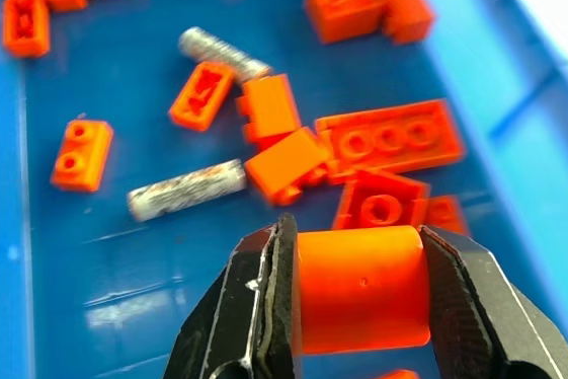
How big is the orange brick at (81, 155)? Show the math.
Actual size ≈ 3.2 cm
Endpoints: (73, 189), (91, 121)
Size in pixels = sqrt((91 - 73)^2 + (189 - 121)^2) = 70 px
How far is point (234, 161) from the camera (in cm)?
17.0
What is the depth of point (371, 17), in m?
0.206
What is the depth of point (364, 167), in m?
0.173
